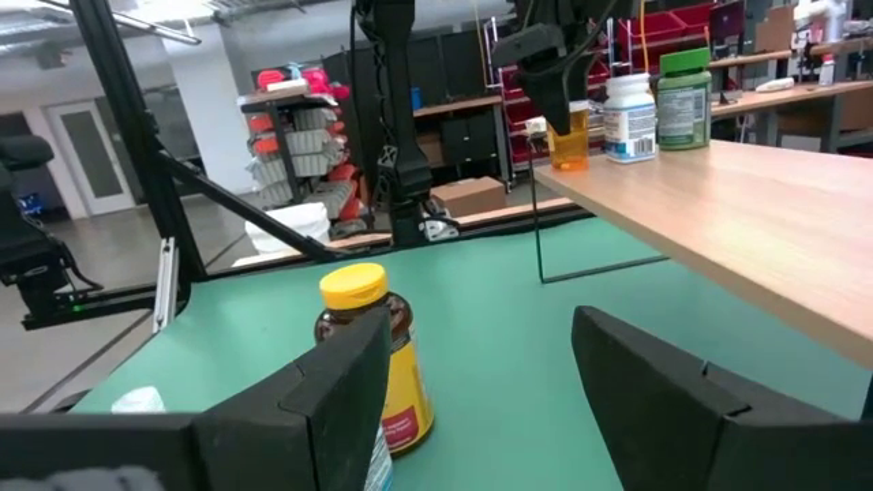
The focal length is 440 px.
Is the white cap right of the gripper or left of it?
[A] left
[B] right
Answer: B
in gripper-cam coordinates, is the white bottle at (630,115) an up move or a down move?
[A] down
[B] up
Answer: B
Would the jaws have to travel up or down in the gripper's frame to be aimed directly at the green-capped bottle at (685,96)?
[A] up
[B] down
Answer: A
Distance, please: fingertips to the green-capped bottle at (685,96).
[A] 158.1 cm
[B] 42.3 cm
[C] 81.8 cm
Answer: B
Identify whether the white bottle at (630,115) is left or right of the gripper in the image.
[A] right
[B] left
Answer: A
